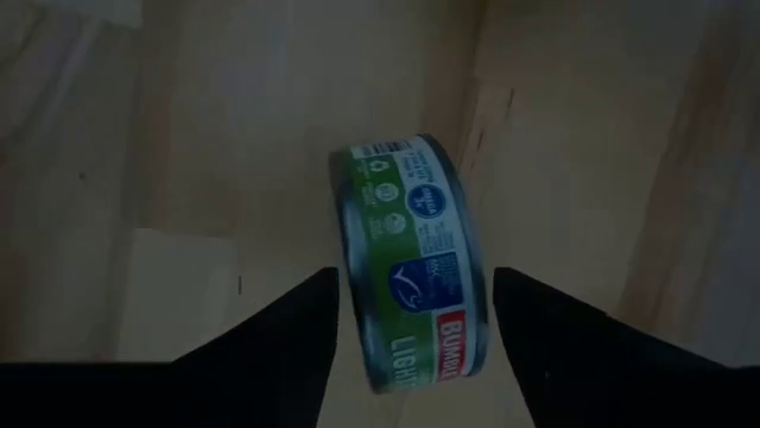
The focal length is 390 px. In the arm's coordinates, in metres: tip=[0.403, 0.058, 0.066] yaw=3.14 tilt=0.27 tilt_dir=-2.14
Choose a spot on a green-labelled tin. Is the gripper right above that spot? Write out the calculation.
Green-labelled tin: at (410, 247)
Going straight down, the gripper lands at: (420, 282)
Offset right in the picture ≈ -0.006 m
Offset up in the picture ≈ 0.012 m
Picture right, in the arm's axes = (cos(yaw), sin(yaw)) = (cos(3.14), sin(3.14)) = (-1.000, 0.002)
Picture up, in the arm's axes = (-sin(yaw), cos(yaw)) = (-0.002, -1.000)
Move = offset right × picture right + offset up × picture up = -0.006 × (-1.000, 0.002) + 0.012 × (-0.002, -1.000) = (0.006, -0.012) m
New position = tip + move = (0.403, 0.058) + (0.006, -0.012) = (0.409, 0.046) m
Length of the move = √(0.006² + (-0.012)²) = 0.013 m
Lined up (within 0.02 m)? 0.013 < 0.02, so yes
